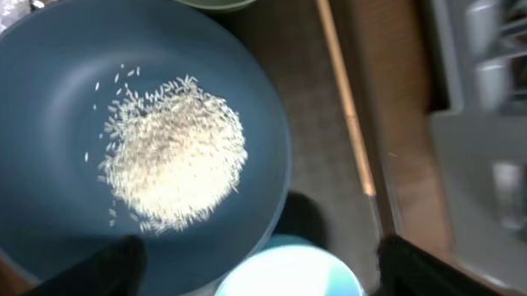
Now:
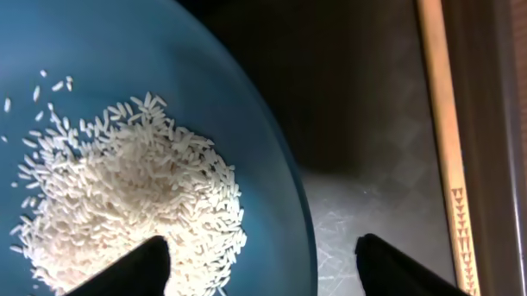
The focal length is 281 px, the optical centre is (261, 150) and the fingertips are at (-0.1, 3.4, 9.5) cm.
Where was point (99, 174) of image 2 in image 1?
[160, 122]
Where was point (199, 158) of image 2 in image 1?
[218, 109]
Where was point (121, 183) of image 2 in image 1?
[176, 125]
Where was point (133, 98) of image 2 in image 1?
[178, 78]
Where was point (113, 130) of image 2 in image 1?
[166, 97]
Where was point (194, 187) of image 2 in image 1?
[217, 125]
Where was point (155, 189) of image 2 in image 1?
[198, 126]
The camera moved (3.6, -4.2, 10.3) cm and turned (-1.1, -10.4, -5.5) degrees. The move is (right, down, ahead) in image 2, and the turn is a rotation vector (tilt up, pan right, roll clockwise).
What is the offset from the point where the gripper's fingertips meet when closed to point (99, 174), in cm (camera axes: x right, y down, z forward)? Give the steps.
Same point in image 1: (160, 122)
Lens distortion: small
Without the rotation = (160, 122) rotated by (1.1, 10.4, 5.5) degrees = (218, 111)
Parallax in x = 218 - 99 = 119 px
Pixels from centre = 218 - 261 = -43 px
Depth = (focal length × move right - pixels from centre × move ahead) / parallax = (281 × 3.6 - (-43) × 10.3) / 119 = (1011.6 - (-442.9)) / 119 = 1454.5 / 119 = 12.2 cm
Right of the camera = (x - centre x) × depth / focal length = (99 - 261) × 12.2 / 281 = -7.0 cm
Down from the camera = (y - centre y) × depth / focal length = (174 - 150) × 12.2 / 281 = 1.0 cm
Offset = (right, down, depth) - fingertips = (-7.0, 1.0, 12.2) - (-0.1, 3.4, 9.5) = (-6.9, -2.4, 2.7) cm
Between the fingers? no
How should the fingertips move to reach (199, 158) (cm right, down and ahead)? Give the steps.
Same point in image 1: (218, 109)
Lens distortion: small
Without the rotation = (218, 109) rotated by (1.1, 10.4, 5.5) degrees = (274, 102)
Parallax in x = 274 - 199 = 75 px
Pixels from centre = 274 - 261 = 13 px
Depth = (focal length × move right - pixels from centre × move ahead) / parallax = (281 × 3.6 - 13 × 10.3) / 75 = (1011.6 - 133.9) / 75 = 877.7 / 75 = 11.7 cm
Right of the camera = (x - centre x) × depth / focal length = (199 - 261) × 11.7 / 281 = -2.6 cm
Down from the camera = (y - centre y) × depth / focal length = (158 - 150) × 11.7 / 281 = 0.3 cm
Offset = (right, down, depth) - fingertips = (-2.6, 0.3, 11.7) - (-0.1, 3.4, 9.5) = (-2.5, -3.1, 2.2) cm
Between the fingers? no
